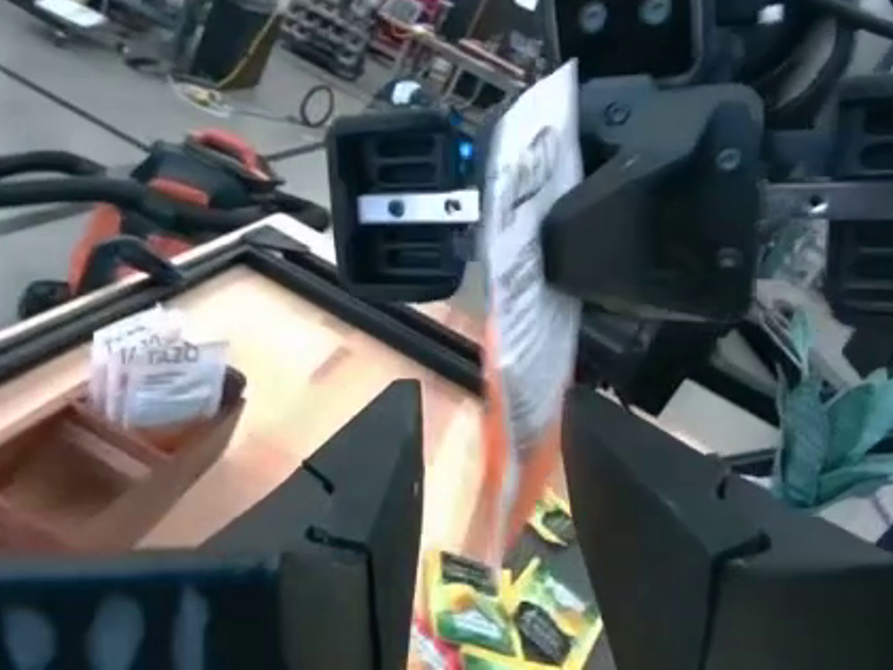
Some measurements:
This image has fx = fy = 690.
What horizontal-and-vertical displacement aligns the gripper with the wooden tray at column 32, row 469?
24.0 centimeters to the left, then 16.8 centimeters down
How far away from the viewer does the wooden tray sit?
Roughly 38.4 centimeters
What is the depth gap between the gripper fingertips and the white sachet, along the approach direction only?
Roughly 27.5 centimeters
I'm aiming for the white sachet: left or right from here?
Left
